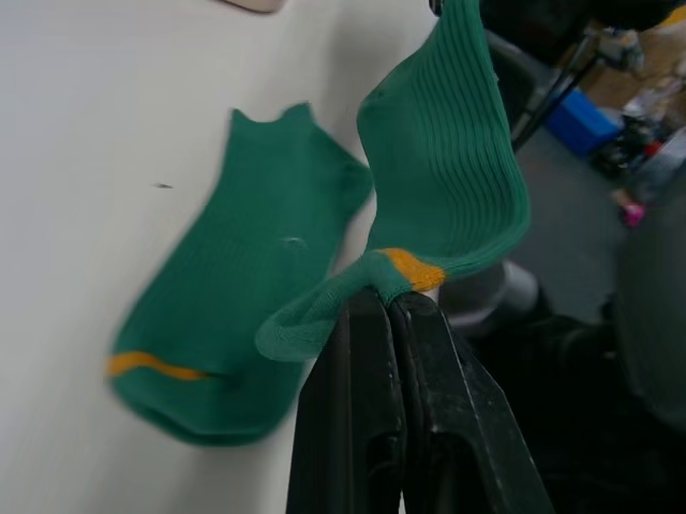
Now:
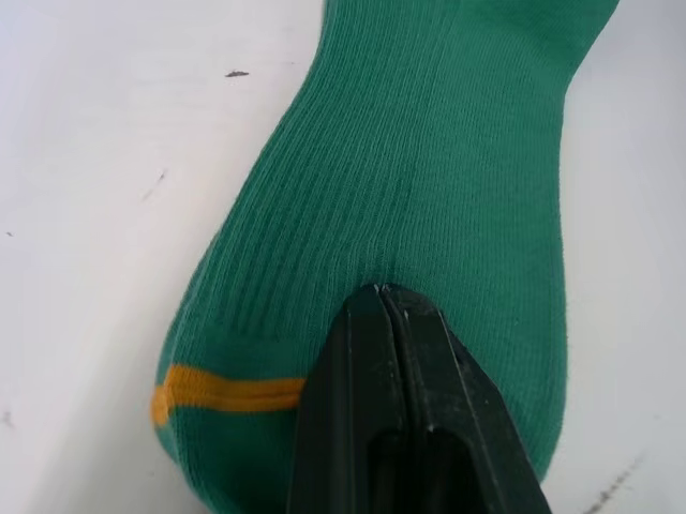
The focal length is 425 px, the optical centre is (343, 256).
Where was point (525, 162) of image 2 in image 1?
[319, 251]
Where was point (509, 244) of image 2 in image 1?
[303, 293]
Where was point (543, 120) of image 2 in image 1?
[334, 230]
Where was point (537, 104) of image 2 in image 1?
[332, 221]
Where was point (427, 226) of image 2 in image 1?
[260, 279]
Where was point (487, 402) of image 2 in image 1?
on the gripper
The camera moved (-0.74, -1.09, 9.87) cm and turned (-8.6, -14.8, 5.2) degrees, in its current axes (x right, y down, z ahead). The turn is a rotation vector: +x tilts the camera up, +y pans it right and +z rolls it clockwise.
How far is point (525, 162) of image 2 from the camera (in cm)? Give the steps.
In image 1: (319, 251)
Lens distortion: small
Without the rotation = (319, 251) rotated by (8.6, 14.8, -5.2) degrees = (427, 183)
Shift in x = 427 - 525 = -98 px
Pixels from centre = 427 - 343 = 84 px
Depth = (focal length · move right - pixels from centre · move ahead) / shift = (425 · (-0.74) - 84 · 9.87) / (-98) = (-314.5 - 829.08) / (-98) = -1143.58 / (-98) = 11.7 cm
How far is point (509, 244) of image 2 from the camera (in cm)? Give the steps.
In image 1: (303, 293)
Lens distortion: small
Without the rotation = (303, 293) rotated by (8.6, 14.8, -5.2) degrees = (414, 227)
Shift in x = 414 - 509 = -95 px
Pixels from centre = 414 - 343 = 71 px
Depth = (focal length · move right - pixels from centre · move ahead) / shift = (425 · (-0.74) - 71 · 9.87) / (-95) = (-314.5 - 700.77) / (-95) = -1015.27 / (-95) = 10.7 cm
